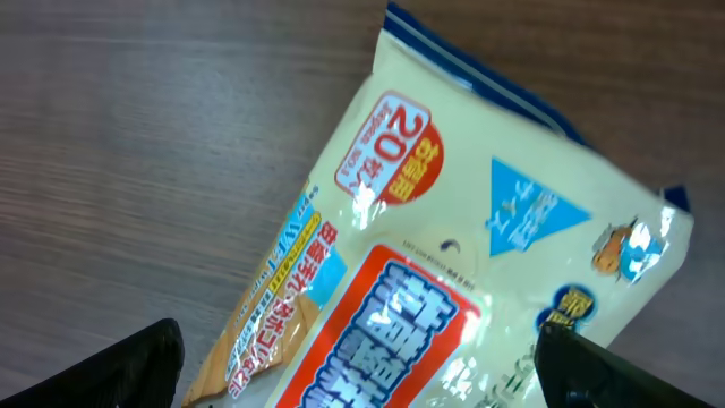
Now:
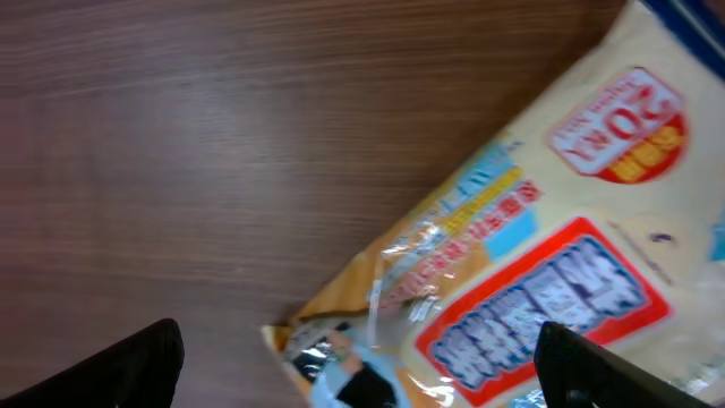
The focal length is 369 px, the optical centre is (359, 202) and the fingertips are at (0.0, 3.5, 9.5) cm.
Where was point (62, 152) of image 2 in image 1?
[71, 106]
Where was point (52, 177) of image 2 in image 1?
[56, 132]
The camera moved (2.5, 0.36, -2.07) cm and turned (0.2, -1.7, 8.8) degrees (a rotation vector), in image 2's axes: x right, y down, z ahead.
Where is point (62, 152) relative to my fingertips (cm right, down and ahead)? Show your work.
Match in image 1: (71, 106)
Lens distortion: small
Without the rotation = (71, 106) rotated by (-0.2, 1.7, -8.8) degrees = (78, 153)
Shift in x = 78 - 62 = 16 px
Pixels from centre = 78 - 359 = -281 px
Depth = (focal length * move right - pixels from centre * move ahead) / shift = (369 * 2.5 - (-281) * (-2.07)) / 16 = (922.5 - 581.67) / 16 = 340.83 / 16 = 21.3 cm
Right of the camera: about -17.4 cm
Down from the camera: about -2.9 cm
From the fingertips = (right, down, depth) - fingertips = (-17.4, -2.9, 21.3) - (0.0, 3.5, 9.5) = (-17.4, -6.4, 11.8) cm
Would the fingertips close on that exact spot? no
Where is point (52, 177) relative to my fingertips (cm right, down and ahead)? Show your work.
Match in image 1: (56, 132)
Lens distortion: small
Without the rotation = (56, 132) rotated by (-0.2, 1.7, -8.8) degrees = (67, 180)
Shift in x = 67 - 52 = 15 px
Pixels from centre = 67 - 359 = -292 px
Depth = (focal length * move right - pixels from centre * move ahead) / shift = (369 * 2.5 - (-292) * (-2.07)) / 15 = (922.5 - 604.44) / 15 = 318.06 / 15 = 21.2 cm
Right of the camera: about -17.9 cm
Down from the camera: about -1.5 cm
From the fingertips = (right, down, depth) - fingertips = (-17.9, -1.5, 21.2) - (0.0, 3.5, 9.5) = (-17.9, -5.0, 11.7) cm
Would the fingertips close on that exact spot? no
